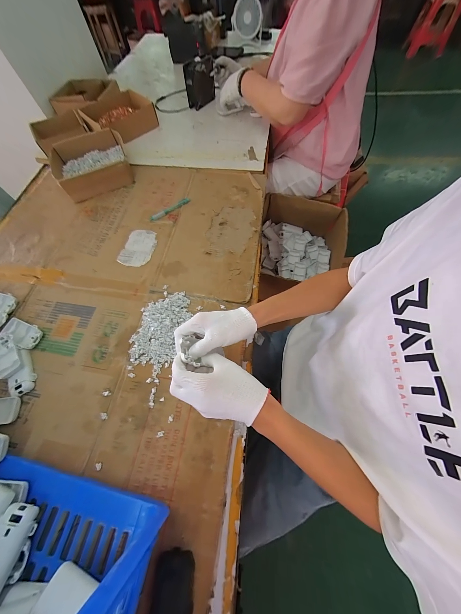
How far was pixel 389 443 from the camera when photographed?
0.264 meters

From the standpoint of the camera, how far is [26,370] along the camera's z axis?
0.406 meters

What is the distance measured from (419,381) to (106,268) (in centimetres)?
60.9

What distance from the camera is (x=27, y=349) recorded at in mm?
425

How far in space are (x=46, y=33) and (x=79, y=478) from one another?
159.7 centimetres

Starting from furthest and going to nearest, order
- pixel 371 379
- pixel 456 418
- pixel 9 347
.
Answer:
1. pixel 9 347
2. pixel 371 379
3. pixel 456 418

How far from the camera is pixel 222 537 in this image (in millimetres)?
322

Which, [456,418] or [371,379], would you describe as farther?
[371,379]

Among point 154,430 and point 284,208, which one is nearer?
point 154,430

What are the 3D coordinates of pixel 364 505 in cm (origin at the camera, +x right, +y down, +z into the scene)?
(17.2, 25.7, 28.0)

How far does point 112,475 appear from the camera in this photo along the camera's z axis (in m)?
0.346

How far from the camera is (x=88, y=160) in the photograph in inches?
25.50

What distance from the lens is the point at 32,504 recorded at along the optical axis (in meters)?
0.305

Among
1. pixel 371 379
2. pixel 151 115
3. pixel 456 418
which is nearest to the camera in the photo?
pixel 456 418

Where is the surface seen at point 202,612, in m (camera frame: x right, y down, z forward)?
(-0.039, 0.409, 0.286)

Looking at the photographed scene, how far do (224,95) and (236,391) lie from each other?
877 mm

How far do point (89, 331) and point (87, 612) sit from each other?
39.2cm

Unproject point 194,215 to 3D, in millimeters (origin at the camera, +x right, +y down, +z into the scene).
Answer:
(-103, -254, 579)

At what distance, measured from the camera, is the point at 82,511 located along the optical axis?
12.09 inches

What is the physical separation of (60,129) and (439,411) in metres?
1.183

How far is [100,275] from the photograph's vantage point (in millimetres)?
505

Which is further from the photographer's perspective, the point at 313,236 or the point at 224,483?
the point at 313,236

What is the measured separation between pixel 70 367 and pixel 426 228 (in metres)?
0.611
